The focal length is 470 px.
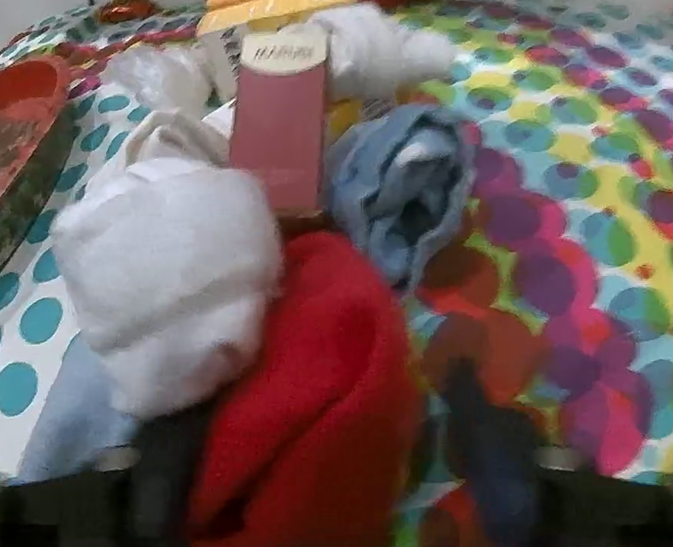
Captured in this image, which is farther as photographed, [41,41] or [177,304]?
[41,41]

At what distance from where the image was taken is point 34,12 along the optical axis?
0.498 m

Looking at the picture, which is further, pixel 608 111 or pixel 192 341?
pixel 608 111

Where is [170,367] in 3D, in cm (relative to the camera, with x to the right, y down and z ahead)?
(-3.3, 1.9, 8.9)

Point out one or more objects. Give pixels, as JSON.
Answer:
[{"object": "soft red rolled cloth", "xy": [315, 379]}]

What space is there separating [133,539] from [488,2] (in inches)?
14.05

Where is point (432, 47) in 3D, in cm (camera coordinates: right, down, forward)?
(3.9, -9.1, 17.1)

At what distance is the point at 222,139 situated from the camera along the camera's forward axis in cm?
16.6

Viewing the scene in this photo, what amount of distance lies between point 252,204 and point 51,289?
139mm

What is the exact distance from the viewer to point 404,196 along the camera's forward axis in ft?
0.440

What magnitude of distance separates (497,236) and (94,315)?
0.132 m

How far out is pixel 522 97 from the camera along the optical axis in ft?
0.688

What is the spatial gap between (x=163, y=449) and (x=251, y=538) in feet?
0.077

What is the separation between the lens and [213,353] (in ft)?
0.301

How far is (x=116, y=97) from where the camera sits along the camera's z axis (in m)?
0.290

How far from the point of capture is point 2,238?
195mm

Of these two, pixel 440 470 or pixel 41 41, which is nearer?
pixel 440 470

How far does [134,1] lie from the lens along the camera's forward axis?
40.7 centimetres
